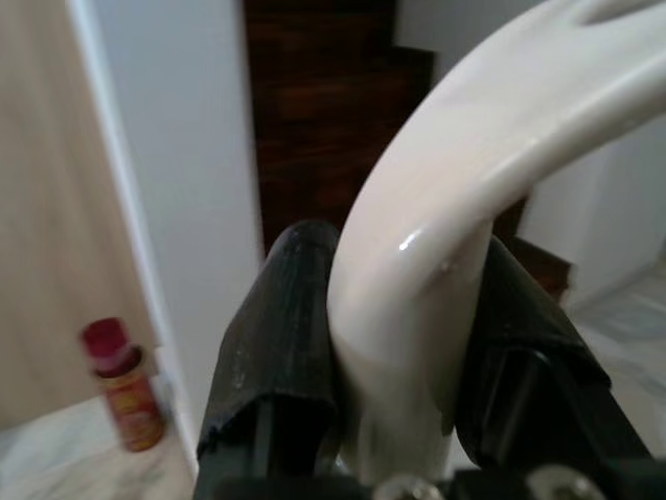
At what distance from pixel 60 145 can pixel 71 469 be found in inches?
25.82

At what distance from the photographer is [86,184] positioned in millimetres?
822

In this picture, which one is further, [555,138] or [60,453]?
[60,453]

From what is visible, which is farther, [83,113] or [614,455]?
[83,113]

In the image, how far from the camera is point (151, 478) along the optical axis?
34.20 inches

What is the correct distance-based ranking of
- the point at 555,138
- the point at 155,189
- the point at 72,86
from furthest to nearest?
the point at 72,86 → the point at 155,189 → the point at 555,138

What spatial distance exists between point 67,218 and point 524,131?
0.94 m

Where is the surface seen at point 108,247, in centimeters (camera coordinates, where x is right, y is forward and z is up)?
(-47.0, 88.2, 0.6)

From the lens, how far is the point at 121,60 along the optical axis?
1.362ft

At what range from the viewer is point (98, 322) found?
0.81 metres

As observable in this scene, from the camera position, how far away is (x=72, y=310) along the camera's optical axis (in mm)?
908

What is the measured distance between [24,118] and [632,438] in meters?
0.97

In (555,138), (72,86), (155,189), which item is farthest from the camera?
(72,86)

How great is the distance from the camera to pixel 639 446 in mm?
72

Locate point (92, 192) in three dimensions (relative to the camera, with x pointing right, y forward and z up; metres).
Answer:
(-0.474, 0.831, 0.113)

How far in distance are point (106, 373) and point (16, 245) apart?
0.30m

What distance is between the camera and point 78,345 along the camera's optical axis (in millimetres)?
956

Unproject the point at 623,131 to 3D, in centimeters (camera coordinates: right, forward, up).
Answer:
(4.2, 6.1, 1.7)

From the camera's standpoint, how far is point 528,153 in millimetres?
62

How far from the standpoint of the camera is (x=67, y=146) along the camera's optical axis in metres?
0.80

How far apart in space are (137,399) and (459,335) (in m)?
0.92

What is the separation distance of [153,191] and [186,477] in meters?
0.67

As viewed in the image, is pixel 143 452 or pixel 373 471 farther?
pixel 143 452
